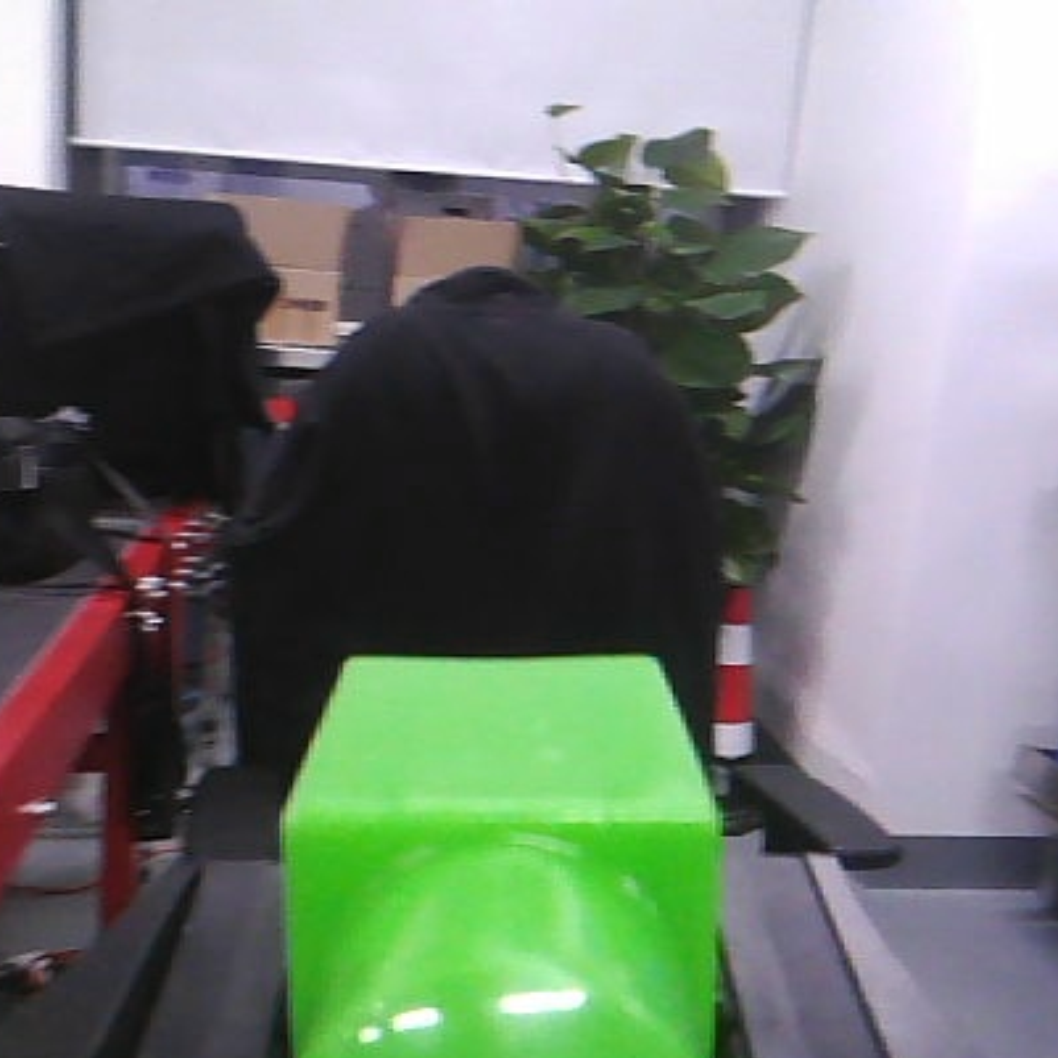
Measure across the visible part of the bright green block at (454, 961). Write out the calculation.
Actual size ≈ 2.9 cm
Edges: (291, 961), (716, 961)
Size in pixels = 716 - 291 = 425 px
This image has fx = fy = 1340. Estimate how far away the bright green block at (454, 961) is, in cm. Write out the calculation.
Depth = focal length × actual size / size in pixels = 1340 × 2.9 / 425 = 9.1 cm
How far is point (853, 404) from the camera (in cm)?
255.2
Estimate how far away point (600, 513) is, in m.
1.409
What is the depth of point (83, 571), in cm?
145.6
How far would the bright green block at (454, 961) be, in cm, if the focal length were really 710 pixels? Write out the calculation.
Depth = focal length × actual size / size in pixels = 710 × 2.9 / 425 = 4.8 cm
